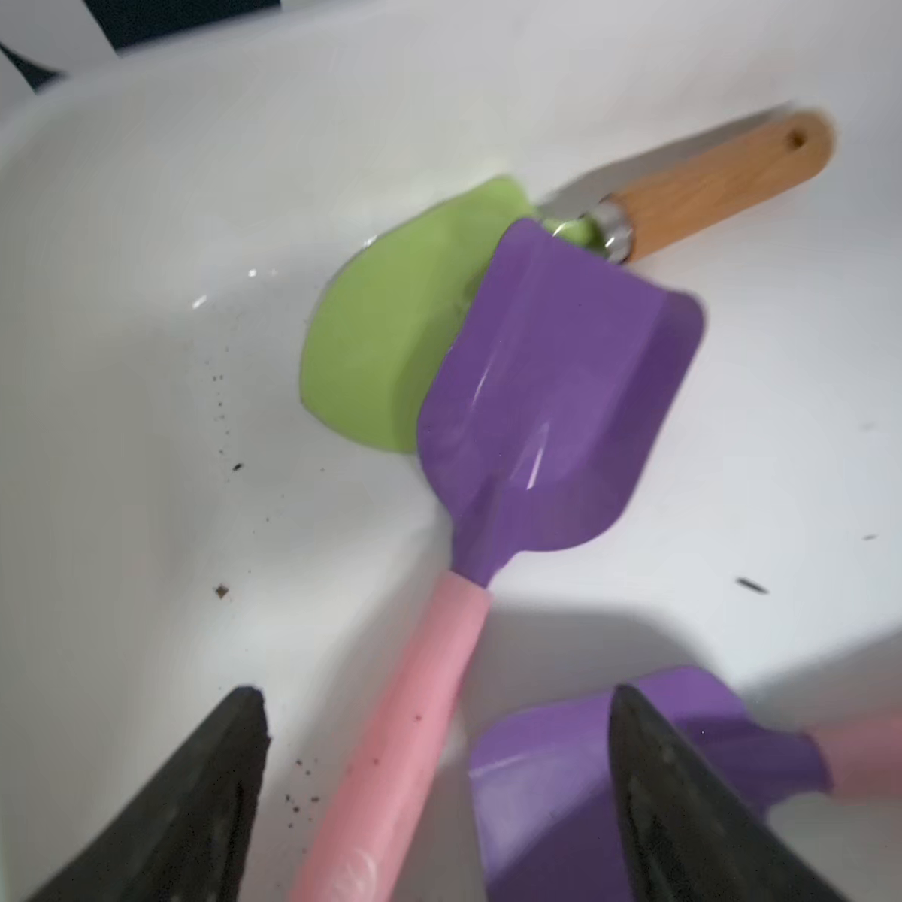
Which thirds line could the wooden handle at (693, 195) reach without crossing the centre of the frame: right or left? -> right
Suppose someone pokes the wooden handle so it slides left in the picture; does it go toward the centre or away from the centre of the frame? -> toward the centre
